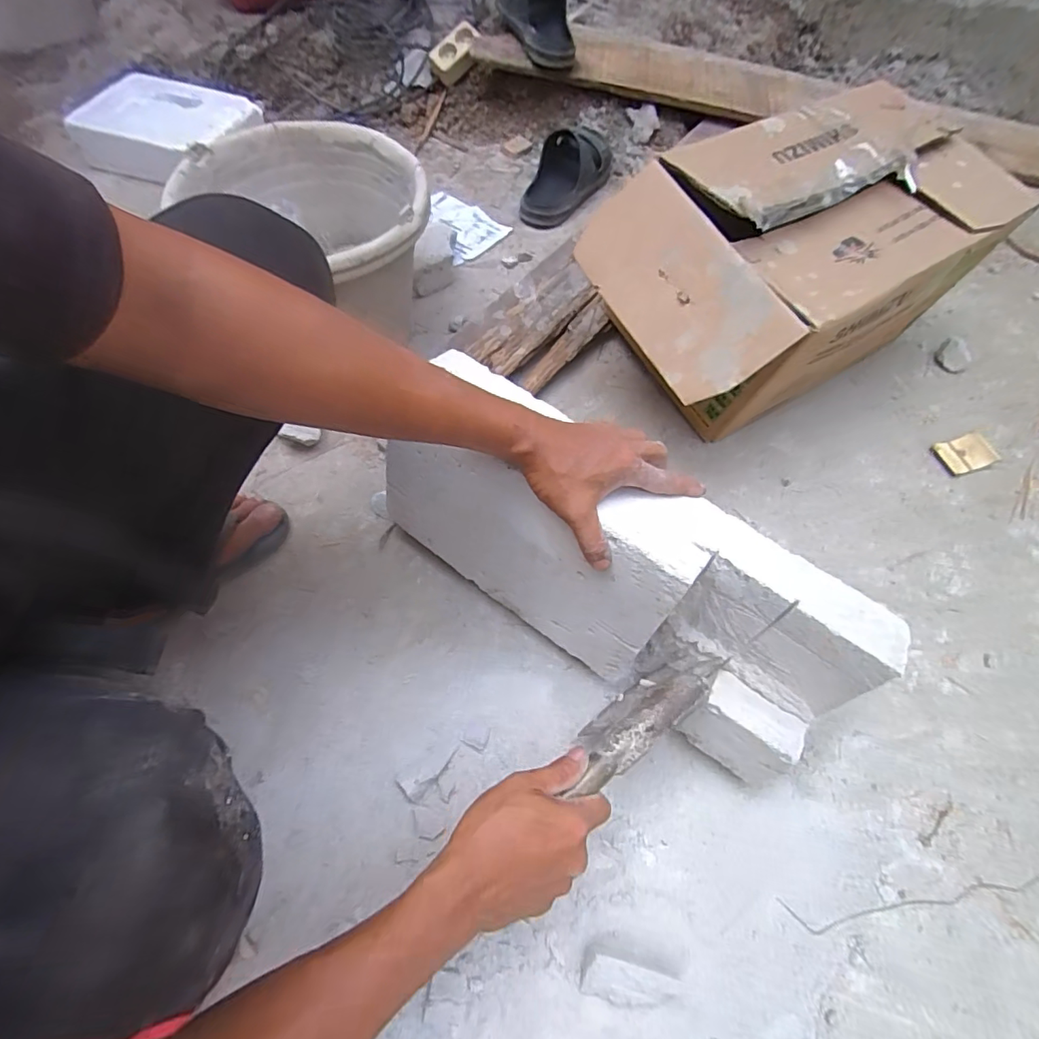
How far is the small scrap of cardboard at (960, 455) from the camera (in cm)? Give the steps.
Edges: (939, 462), (993, 446)
Actual size ~ 8.1 cm
Size in pixels = sqrt((993 - 939)**2 + (462 - 446)**2) = 56 px
Focal length ~ 520 px
Depth = focal length * actual size / size in pixels = 520 * 8.1 / 56 = 75.2 cm
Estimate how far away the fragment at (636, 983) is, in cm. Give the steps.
Edges: (583, 969), (677, 998)
Actual size ~ 8.2 cm
Size in pixels = sqrt((677 - 583)**2 + (998 - 969)**2) = 98 px
Depth = focal length * actual size / size in pixels = 520 * 8.2 / 98 = 43.5 cm
